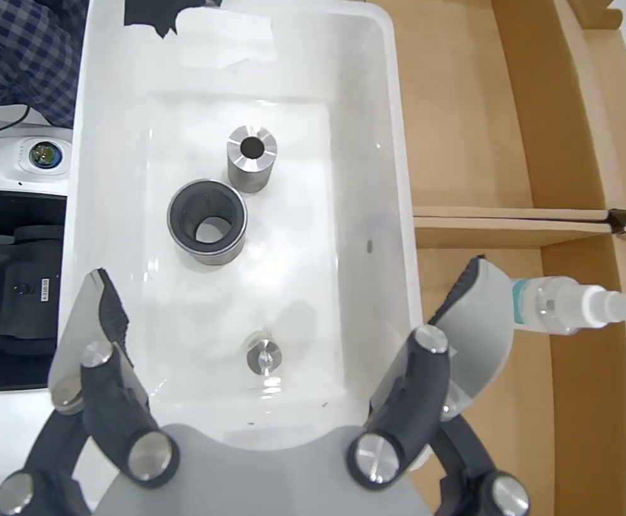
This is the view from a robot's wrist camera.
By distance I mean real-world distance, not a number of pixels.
The vector from the spot at (x=437, y=382) to the spot at (x=291, y=280) has a length of 19.4 centimetres.
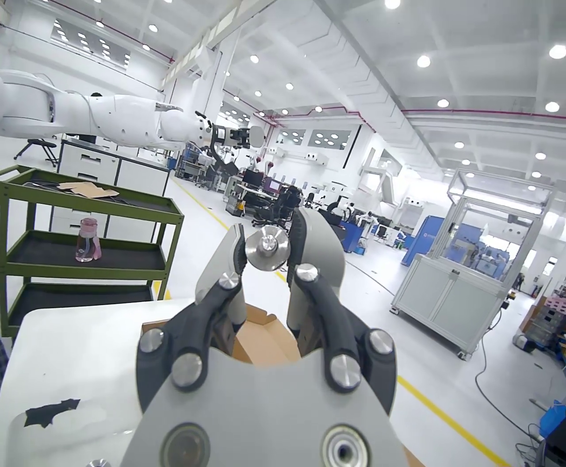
The vector from the spot at (x=249, y=268) to the spot at (x=120, y=170) has a length of 149.8 centimetres.
